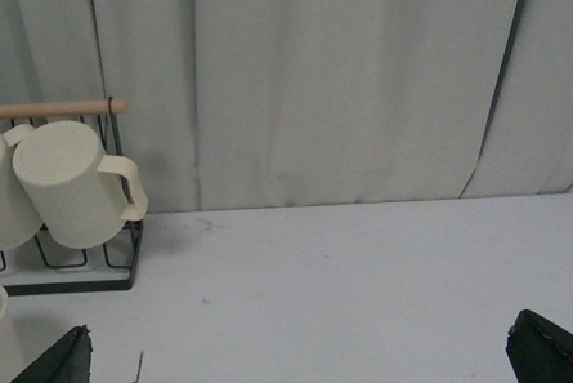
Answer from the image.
I'd like to know the width of the cup located at 63,168. Use millimeters.

85 mm

distance from camera to the cup located at 63,168, in millimeters?

422 mm

